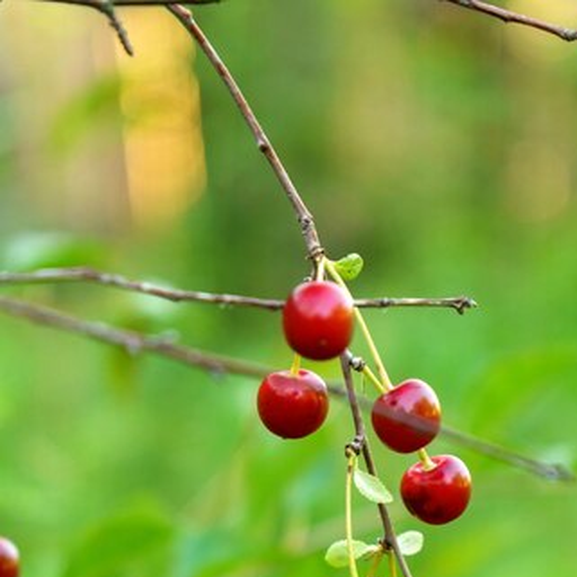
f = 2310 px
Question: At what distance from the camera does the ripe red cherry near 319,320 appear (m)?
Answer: 0.460

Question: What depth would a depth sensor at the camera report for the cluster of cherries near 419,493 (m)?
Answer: 0.504

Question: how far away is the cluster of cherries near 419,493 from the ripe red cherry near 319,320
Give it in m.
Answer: 0.059

